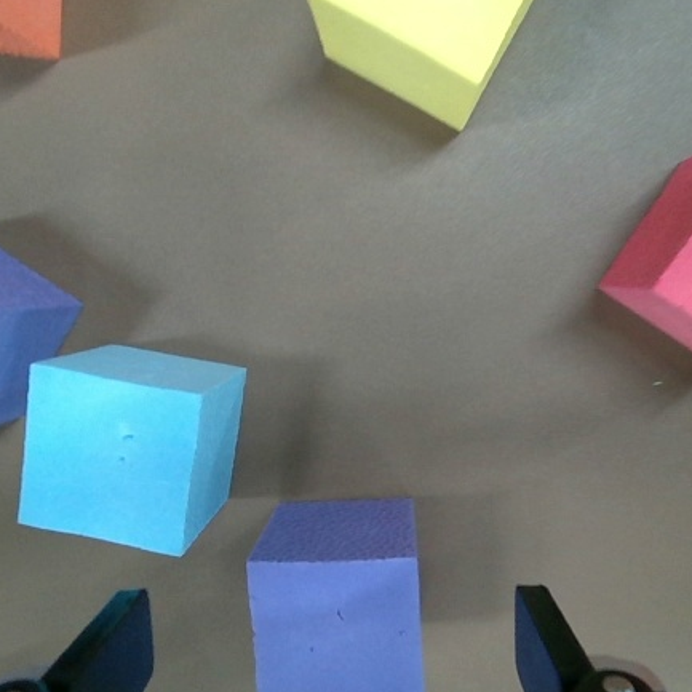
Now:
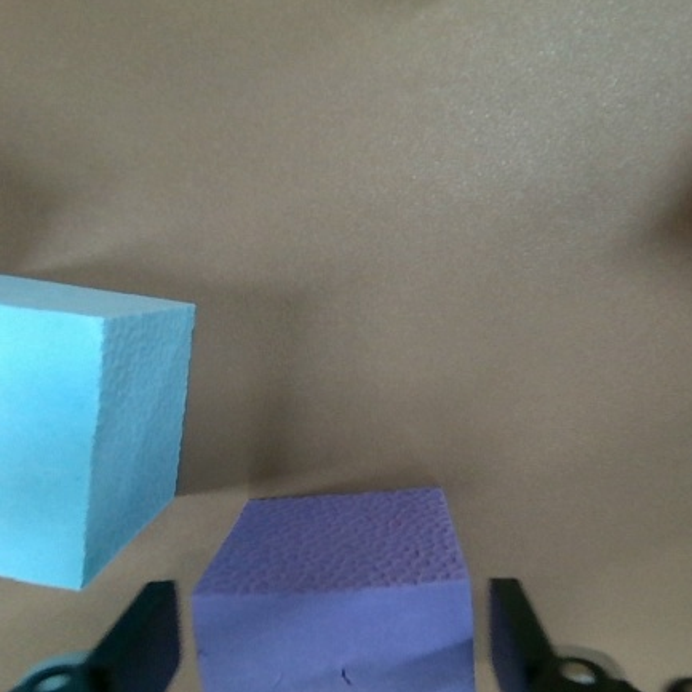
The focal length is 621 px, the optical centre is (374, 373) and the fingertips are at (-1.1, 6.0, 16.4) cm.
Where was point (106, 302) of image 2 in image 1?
[192, 373]
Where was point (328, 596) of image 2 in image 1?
[330, 565]
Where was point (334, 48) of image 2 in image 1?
[346, 201]
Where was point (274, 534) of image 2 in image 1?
[297, 526]
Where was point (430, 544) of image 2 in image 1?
[397, 535]
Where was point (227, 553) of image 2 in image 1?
[268, 537]
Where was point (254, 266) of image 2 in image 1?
[287, 343]
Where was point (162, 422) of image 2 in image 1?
[224, 449]
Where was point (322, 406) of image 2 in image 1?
[331, 440]
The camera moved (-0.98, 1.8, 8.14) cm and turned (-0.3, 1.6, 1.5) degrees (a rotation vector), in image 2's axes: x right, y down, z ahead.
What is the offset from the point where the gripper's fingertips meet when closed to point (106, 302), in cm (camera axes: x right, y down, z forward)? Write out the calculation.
Same point in image 1: (192, 373)
Lens distortion: small
With the camera's turn undone = (192, 373) rotated by (0.3, -1.6, -1.5) degrees = (173, 375)
Disparity in y = 375 - 302 = 73 px
Pixels from centre = 375 - 373 = 2 px
Depth = (focal length * move down - pixels from centre * move ahead) / disparity = (621 * 1.8 - 2 * 8.14) / 73 = (1117.8 - 16.28) / 73 = 1101.52 / 73 = 15.1 cm
Right of the camera = (x - centre x) * depth / focal length = (106 - 374) * 15.1 / 621 = -6.5 cm
Down from the camera = (y - centre y) * depth / focal length = (302 - 373) * 15.1 / 621 = -1.7 cm
From the fingertips = (right, down, depth) - fingertips = (-6.5, -1.7, 15.1) - (-1.1, 6.0, 16.4) = (-5.4, -7.7, -1.3) cm
Between the fingers? no
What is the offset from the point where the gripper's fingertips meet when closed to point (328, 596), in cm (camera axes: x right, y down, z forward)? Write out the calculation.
Same point in image 1: (330, 565)
Lens distortion: small
With the camera's turn undone = (330, 565) rotated by (0.3, -1.6, -1.5) degrees = (318, 563)
Disparity in y = 563 - 596 = -33 px
Pixels from centre = 563 - 373 = 190 px
Depth = (focal length * move down - pixels from centre * move ahead) / disparity = (621 * 1.8 - 190 * 8.14) / (-33) = (1117.8 - 1546.6) / (-33) = -428.8 / (-33) = 13.0 cm
Right of the camera = (x - centre x) * depth / focal length = (328 - 374) * 13.0 / 621 = -1.0 cm
Down from the camera = (y - centre y) * depth / focal length = (596 - 373) * 13.0 / 621 = 4.7 cm
From the fingertips = (right, down, depth) - fingertips = (-1.0, 4.7, 13.0) - (-1.1, 6.0, 16.4) = (0.1, -1.3, -3.4) cm
Between the fingers? maybe
